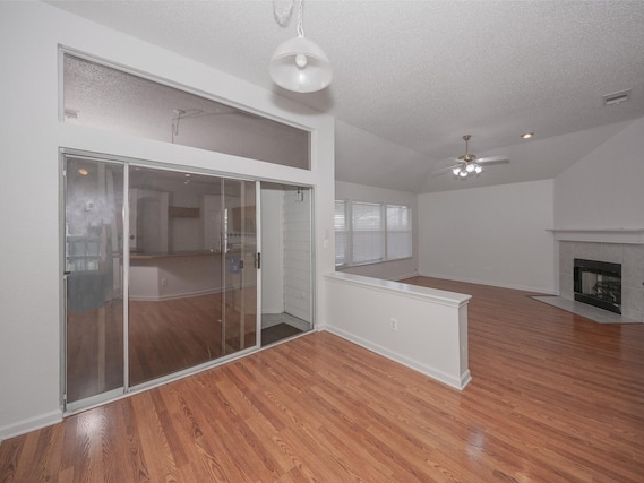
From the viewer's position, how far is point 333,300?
351 cm

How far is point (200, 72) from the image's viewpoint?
2.64 m

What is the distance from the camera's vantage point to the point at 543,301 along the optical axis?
4.73 m

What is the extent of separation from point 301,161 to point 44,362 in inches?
121

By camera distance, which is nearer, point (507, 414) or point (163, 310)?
point (507, 414)

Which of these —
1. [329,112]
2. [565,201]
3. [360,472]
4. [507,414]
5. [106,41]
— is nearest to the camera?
[360,472]

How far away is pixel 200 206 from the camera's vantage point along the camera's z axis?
107 inches

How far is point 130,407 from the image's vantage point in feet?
7.07

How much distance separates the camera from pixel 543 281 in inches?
212

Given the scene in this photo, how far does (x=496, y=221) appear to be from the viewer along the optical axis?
6.15 meters

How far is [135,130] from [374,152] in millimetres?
3855

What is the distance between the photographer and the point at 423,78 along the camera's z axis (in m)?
2.69

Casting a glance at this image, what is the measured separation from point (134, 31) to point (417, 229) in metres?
7.36

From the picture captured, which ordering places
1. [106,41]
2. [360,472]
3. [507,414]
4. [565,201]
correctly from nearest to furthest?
1. [360,472]
2. [507,414]
3. [106,41]
4. [565,201]

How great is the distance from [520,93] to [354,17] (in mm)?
2390

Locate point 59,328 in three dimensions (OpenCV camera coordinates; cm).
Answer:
(-199, 67, 205)

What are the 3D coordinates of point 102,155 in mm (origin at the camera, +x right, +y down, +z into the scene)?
(-1792, -709, 2187)

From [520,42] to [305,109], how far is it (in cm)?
237

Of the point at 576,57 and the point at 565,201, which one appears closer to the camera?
the point at 576,57

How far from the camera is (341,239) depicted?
592 cm

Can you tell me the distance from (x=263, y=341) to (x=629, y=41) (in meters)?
4.76

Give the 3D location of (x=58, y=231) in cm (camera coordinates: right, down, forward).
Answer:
(-198, -8, 204)

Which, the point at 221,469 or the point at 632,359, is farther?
the point at 632,359
